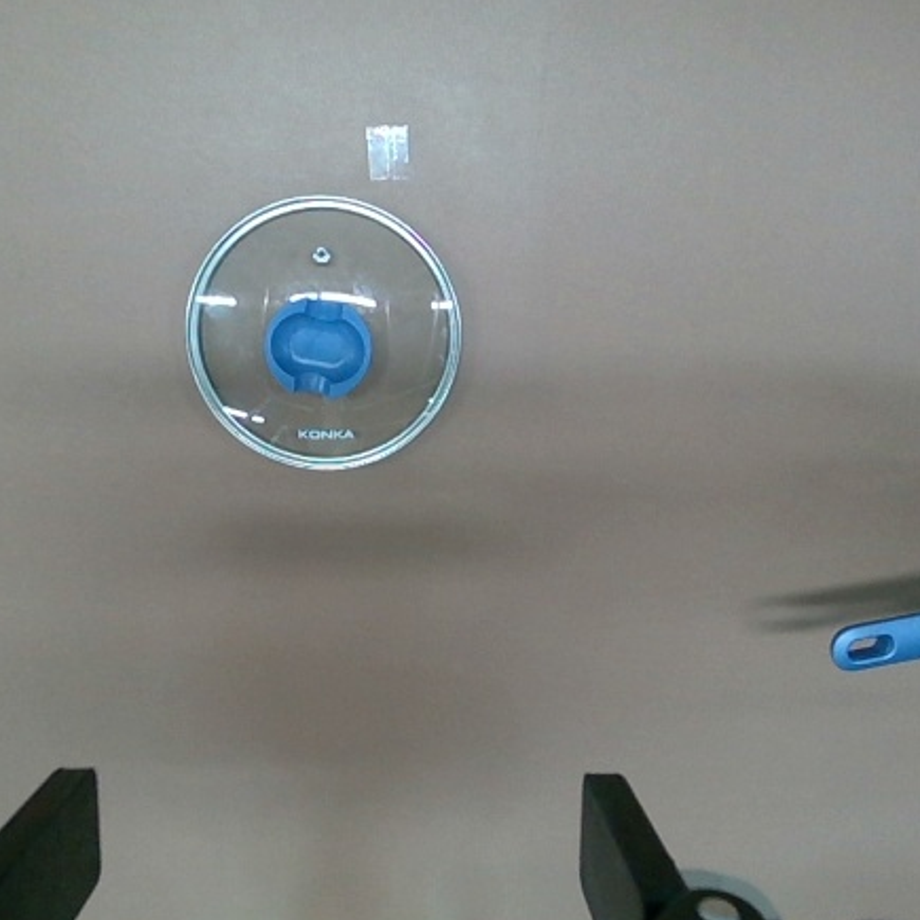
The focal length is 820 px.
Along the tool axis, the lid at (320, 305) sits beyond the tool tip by 35 cm.
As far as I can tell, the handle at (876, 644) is 48 cm from the camera.
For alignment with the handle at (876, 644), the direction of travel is right.
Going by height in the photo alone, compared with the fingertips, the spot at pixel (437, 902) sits lower.
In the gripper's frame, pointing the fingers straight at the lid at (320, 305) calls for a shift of 4 cm left and 14 cm up.
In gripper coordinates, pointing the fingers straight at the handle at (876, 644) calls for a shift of 30 cm right and 6 cm down.
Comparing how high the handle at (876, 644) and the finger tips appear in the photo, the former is higher.
